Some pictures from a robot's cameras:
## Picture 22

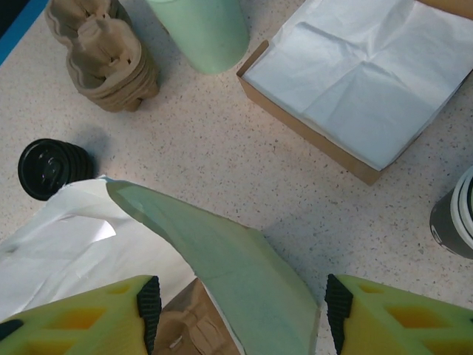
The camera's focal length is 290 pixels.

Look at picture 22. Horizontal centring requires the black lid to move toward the right.
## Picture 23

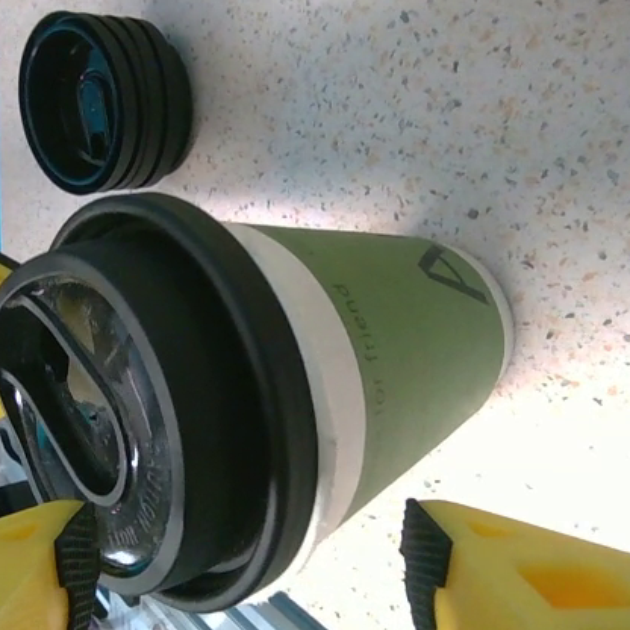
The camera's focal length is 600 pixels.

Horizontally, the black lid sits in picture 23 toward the left.
